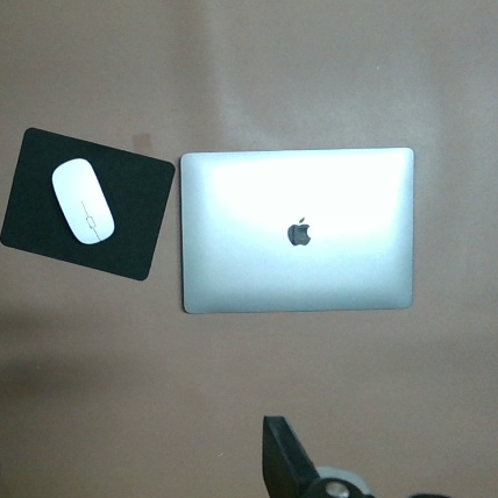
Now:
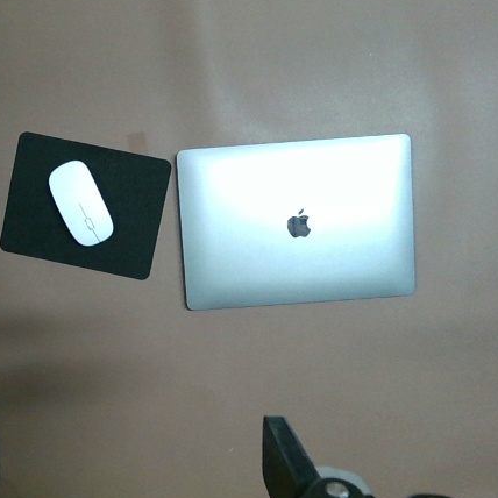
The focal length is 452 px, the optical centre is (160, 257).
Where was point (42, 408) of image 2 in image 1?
[34, 404]
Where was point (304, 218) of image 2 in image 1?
[304, 226]
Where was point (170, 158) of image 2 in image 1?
[174, 161]
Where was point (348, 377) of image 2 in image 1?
[341, 387]
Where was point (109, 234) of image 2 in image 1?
[110, 233]
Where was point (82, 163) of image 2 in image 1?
[85, 161]
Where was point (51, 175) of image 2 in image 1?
[55, 171]
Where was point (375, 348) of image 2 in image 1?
[369, 359]
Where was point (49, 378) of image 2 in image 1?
[43, 375]
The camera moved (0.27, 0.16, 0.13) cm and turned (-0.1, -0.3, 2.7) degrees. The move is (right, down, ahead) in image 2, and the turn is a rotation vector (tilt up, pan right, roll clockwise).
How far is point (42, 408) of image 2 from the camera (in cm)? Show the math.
In image 1: (34, 404)
Lens distortion: small
Without the rotation = (34, 404) rotated by (0.1, 0.3, -2.7) degrees = (44, 409)
Disparity in x = 44 − 42 = 2 px, too small to triangulate
Depth ≈ 62.7 cm
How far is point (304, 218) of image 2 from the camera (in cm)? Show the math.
In image 1: (304, 226)
Lens distortion: small
Without the rotation = (304, 226) rotated by (0.1, 0.3, -2.7) degrees = (305, 218)
Disparity in x = 305 − 304 = 1 px, too small to triangulate
Depth ≈ 58.8 cm
